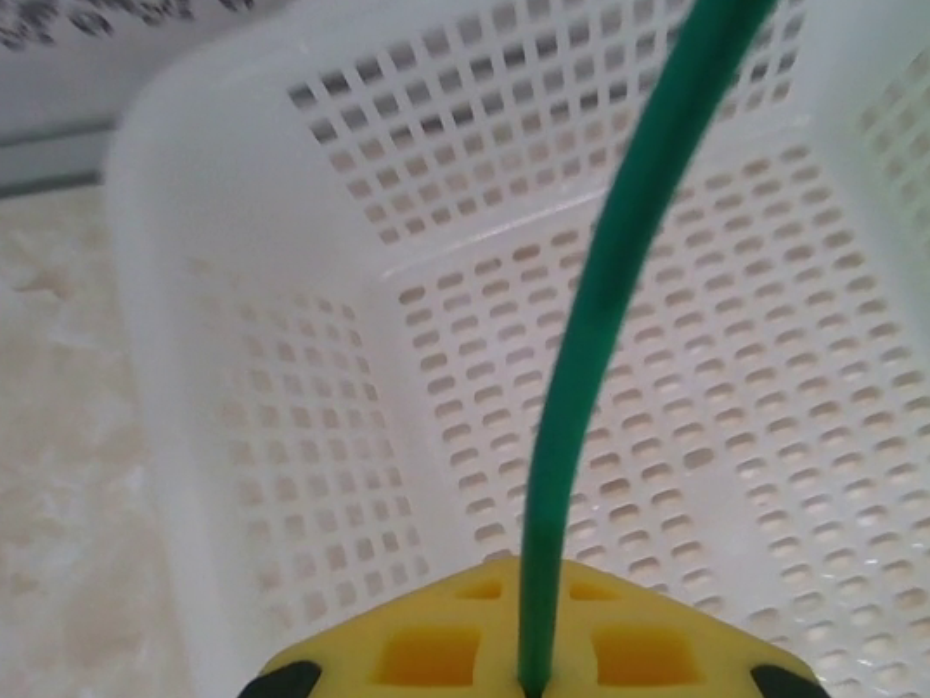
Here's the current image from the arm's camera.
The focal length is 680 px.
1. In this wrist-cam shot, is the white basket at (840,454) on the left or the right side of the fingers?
right
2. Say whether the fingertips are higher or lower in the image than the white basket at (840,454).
lower
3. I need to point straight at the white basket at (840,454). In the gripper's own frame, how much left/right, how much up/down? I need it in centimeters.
right by 10.8 / down by 6.9
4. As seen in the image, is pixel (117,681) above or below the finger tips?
below
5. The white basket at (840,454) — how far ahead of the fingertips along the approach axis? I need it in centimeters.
13.0
